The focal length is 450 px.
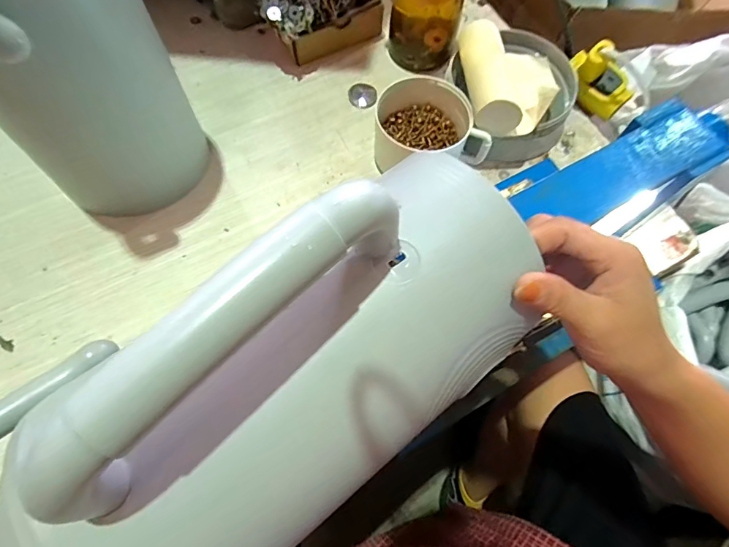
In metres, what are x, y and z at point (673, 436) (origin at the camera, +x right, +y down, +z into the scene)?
(0.217, 0.115, 0.314)

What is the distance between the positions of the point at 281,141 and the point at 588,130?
1.335 feet

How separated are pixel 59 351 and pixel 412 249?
42.3 cm

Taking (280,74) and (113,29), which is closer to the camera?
(113,29)

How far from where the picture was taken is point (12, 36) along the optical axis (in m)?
0.286

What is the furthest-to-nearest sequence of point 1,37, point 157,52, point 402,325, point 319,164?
1. point 319,164
2. point 157,52
3. point 1,37
4. point 402,325

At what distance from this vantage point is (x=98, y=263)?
504mm

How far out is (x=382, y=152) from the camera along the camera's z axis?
55.8cm

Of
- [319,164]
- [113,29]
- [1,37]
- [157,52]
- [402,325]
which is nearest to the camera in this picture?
[402,325]

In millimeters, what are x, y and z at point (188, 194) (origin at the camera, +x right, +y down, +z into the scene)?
(-215, -97, 545)

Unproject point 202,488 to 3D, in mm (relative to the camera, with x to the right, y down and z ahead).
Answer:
(-75, 100, 206)

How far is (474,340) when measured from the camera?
0.264m

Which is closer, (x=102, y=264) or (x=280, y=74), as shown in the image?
(x=102, y=264)

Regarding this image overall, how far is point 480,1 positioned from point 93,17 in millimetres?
545

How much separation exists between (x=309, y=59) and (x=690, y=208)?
1.956 feet

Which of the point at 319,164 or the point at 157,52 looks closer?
the point at 157,52

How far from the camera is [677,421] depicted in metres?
0.297

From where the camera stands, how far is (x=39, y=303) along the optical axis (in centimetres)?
48.6

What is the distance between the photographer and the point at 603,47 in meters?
0.531

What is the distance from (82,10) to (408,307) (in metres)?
0.348

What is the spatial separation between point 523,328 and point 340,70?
48.8 centimetres

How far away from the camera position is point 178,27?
0.645 meters

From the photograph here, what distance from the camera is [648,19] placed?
32.56 inches
